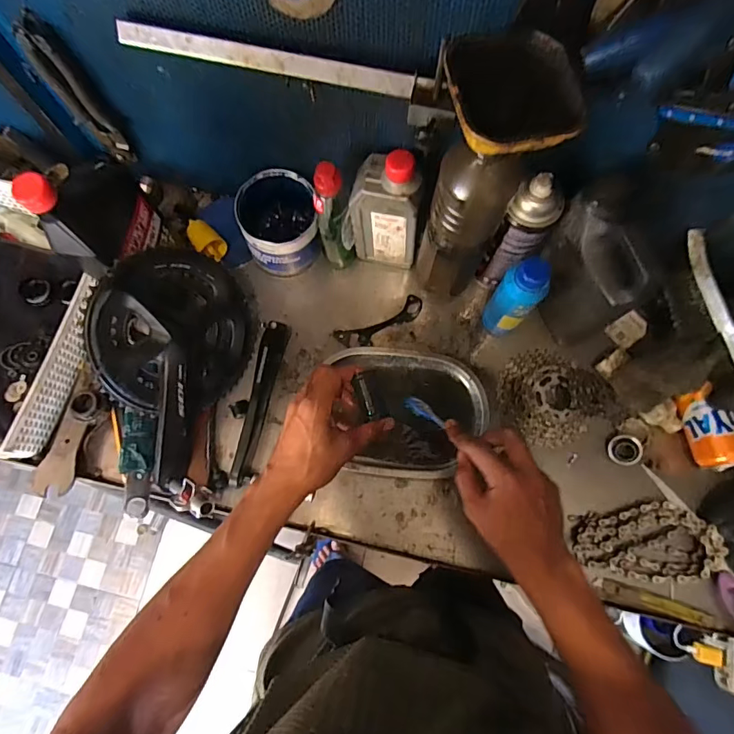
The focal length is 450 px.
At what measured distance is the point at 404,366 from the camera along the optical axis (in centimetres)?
58.3

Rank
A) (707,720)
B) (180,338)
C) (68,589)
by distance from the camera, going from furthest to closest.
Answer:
1. (68,589)
2. (707,720)
3. (180,338)

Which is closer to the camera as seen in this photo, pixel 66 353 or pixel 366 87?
pixel 366 87

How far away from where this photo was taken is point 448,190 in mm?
420

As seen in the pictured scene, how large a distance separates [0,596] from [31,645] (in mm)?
176

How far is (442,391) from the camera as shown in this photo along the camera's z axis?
0.578 metres

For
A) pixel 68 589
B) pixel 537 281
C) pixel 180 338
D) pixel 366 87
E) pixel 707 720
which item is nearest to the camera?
pixel 366 87

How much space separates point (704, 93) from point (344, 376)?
0.373 meters

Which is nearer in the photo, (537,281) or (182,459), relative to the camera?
(537,281)

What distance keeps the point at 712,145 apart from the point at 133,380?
0.596 meters

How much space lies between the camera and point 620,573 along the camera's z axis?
1.680ft

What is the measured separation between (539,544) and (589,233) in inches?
12.17

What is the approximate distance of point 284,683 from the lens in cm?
40.6

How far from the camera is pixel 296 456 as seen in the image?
1.407ft

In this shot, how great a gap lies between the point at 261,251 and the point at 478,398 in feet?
1.071

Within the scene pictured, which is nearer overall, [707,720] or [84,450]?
[84,450]

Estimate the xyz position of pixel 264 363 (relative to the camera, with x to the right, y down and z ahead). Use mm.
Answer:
(-127, -4, 563)

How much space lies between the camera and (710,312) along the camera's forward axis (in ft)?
1.686

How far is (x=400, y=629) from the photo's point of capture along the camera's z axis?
44.9 centimetres

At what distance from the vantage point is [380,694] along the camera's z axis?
32.6 cm

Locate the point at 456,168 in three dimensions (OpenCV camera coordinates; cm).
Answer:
(8.1, -17.8, 40.8)

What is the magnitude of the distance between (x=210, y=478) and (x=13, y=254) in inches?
16.70

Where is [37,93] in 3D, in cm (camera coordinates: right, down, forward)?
(-38.0, -31.5, 52.4)
